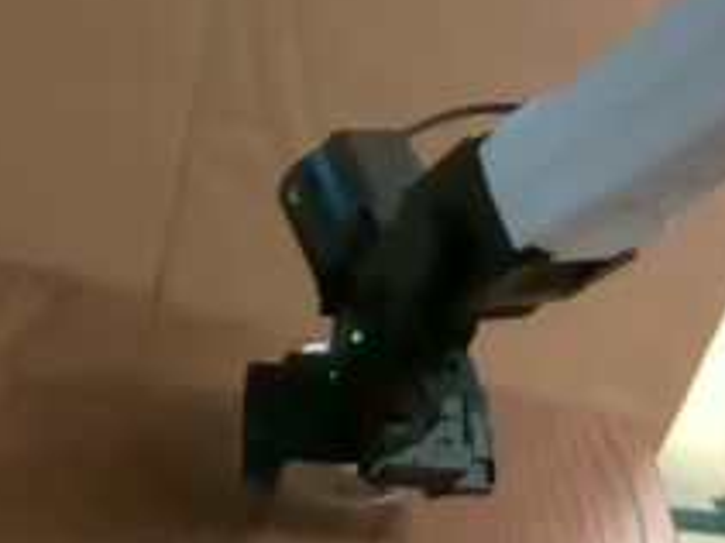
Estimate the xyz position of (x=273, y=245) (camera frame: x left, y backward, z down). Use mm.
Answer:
(73, -892, -20)

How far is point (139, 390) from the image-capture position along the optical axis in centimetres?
77.3

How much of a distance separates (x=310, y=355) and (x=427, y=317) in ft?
0.473

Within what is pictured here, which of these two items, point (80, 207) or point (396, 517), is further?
point (80, 207)

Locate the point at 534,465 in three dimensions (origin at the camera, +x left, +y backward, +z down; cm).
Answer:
(-11.6, -82.8, 13.8)

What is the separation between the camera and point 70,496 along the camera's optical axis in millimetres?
642

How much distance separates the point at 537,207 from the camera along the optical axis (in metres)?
0.451

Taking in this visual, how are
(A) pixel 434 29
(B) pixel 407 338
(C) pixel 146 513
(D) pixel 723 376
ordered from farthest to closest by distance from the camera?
(D) pixel 723 376 → (A) pixel 434 29 → (C) pixel 146 513 → (B) pixel 407 338

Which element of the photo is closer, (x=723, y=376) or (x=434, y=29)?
(x=434, y=29)

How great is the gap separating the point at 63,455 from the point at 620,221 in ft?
1.261

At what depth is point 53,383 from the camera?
2.463ft

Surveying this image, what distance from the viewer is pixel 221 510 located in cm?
67.2

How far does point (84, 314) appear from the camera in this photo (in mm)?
855

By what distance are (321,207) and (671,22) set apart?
196mm

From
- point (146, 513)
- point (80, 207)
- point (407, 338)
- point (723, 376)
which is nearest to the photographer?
point (407, 338)

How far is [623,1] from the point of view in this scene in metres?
0.814

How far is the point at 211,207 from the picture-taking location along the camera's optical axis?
2.885ft

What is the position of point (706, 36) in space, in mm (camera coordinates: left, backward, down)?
(-105, -400, -74)

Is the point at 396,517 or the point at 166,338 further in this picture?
the point at 166,338

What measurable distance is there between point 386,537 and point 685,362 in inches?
12.85

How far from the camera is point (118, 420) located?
733 mm

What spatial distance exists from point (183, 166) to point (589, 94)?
1.581ft

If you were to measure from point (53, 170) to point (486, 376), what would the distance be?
38.1 cm
